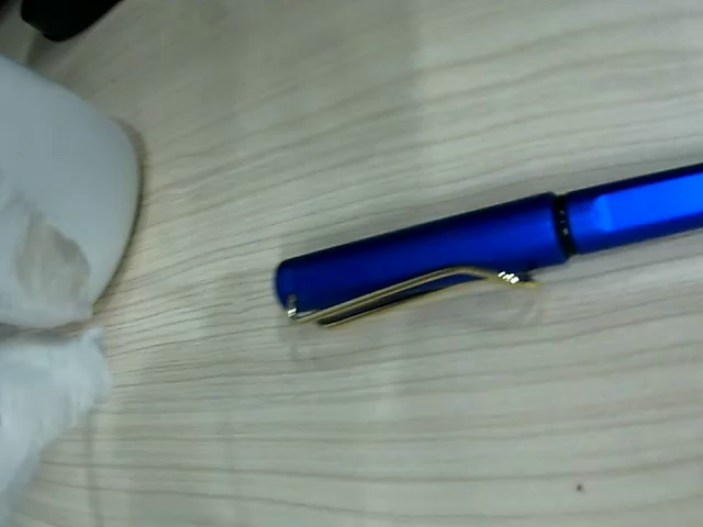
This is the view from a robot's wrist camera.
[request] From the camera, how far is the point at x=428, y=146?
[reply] ~12.5 cm
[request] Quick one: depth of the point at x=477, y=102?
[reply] ~12.0 cm
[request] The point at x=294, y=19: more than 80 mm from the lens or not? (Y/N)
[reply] Y
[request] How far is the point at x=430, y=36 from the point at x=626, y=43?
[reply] ~4.1 cm
